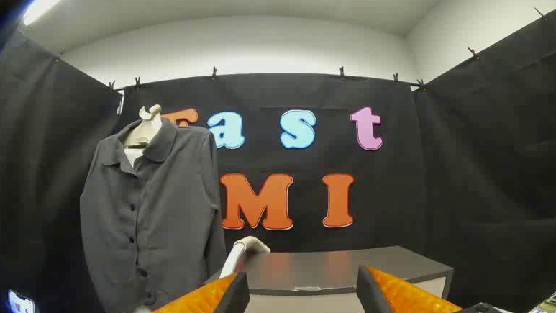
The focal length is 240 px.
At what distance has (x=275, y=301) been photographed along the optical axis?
0.411 m

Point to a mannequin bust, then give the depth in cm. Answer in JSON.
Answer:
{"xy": [144, 126], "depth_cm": 66.2}

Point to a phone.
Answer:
[23, 311]

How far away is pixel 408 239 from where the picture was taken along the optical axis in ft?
3.761

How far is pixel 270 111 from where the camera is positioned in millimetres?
1416

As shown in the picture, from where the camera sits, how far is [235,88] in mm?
1492

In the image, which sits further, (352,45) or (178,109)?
(352,45)

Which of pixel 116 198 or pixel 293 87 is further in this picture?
pixel 293 87

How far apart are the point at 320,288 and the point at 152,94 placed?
174.0 centimetres

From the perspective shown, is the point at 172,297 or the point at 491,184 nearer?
the point at 172,297

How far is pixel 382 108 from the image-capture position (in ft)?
4.560

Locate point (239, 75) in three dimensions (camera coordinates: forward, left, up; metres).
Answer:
(1.535, 0.277, 0.647)

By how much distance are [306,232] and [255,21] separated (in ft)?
7.925

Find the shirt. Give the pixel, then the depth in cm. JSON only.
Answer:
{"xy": [152, 219], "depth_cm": 53.2}

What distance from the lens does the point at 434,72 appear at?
67.94 inches

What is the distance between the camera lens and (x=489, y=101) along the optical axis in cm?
76.4

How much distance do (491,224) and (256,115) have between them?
145.1 centimetres

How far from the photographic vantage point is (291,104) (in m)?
1.425

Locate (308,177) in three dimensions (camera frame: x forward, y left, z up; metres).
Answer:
(1.286, -0.170, -0.131)

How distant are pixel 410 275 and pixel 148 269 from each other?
0.641 metres
